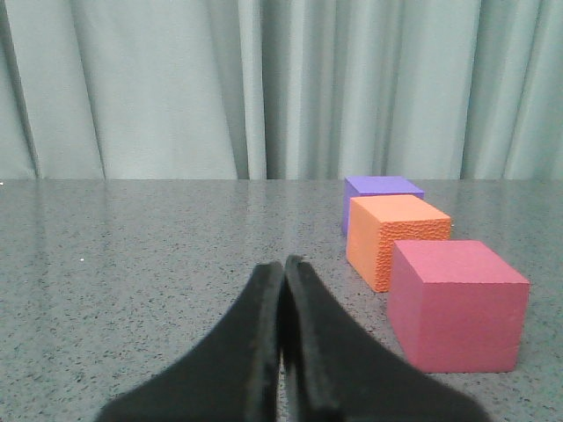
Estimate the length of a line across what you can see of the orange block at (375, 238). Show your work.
Physical size ≈ 8.4 cm
Endpoints: (349, 262), (421, 199)
Size in pixels = √((421 − 349)² + (262 − 199)²) = 96 px
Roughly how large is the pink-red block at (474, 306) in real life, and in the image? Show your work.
Physical size ≈ 8.4 cm
Endpoints: (388, 306), (526, 306)
Size in pixels = 526 − 388 = 138 px
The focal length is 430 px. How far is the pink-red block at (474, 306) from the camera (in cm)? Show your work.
Depth = focal length × physical size ÷ size in pixels = 430 × 8.4 ÷ 138 = 26.2 cm
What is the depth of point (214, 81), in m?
0.63
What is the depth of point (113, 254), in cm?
40.2
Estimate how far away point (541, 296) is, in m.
0.34
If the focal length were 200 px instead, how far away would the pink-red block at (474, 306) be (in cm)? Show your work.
Depth = focal length × physical size ÷ size in pixels = 200 × 8.4 ÷ 138 = 12.2 cm
